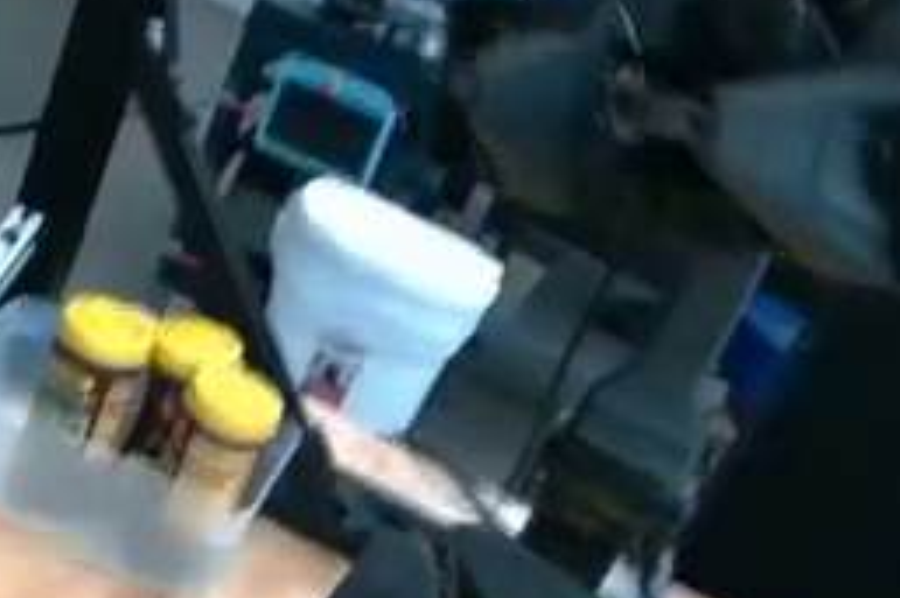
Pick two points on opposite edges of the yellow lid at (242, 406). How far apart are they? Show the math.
Physical size ≈ 4.7 cm
Edge pixels: (191, 381), (279, 425)
Size in pixels = √((279 − 191)² + (425 − 381)²) = 98 px
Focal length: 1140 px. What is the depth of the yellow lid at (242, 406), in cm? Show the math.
Depth = focal length × physical size / size in pixels = 1140 × 4.7 / 98 = 54.7 cm
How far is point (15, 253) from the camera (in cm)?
66.0
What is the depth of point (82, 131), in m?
0.648
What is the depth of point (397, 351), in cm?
220.6
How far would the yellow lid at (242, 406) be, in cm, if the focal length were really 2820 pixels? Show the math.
Depth = focal length × physical size / size in pixels = 2820 × 4.7 / 98 = 135.2 cm
